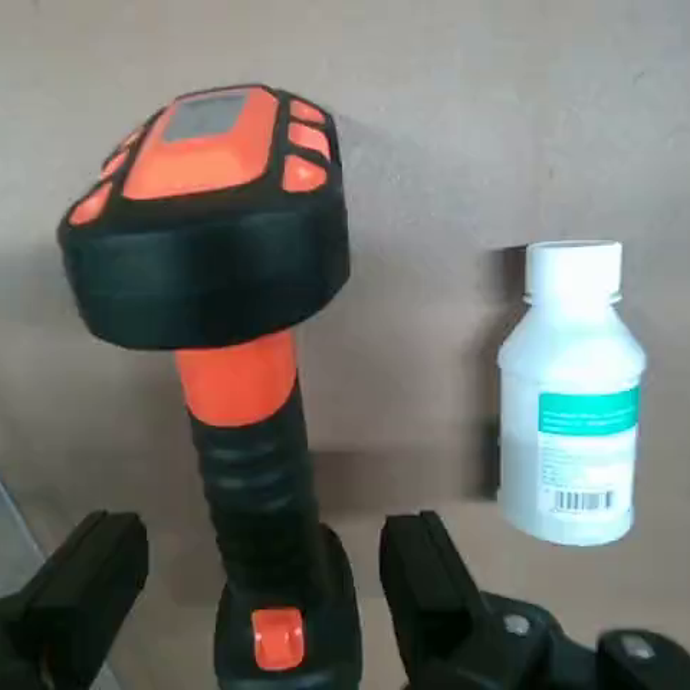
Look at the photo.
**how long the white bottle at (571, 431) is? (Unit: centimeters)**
10.0 centimeters

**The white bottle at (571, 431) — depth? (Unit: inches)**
7.0 inches

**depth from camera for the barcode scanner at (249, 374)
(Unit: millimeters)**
133 millimeters

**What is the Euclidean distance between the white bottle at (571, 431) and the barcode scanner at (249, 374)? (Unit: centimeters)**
11.0 centimeters

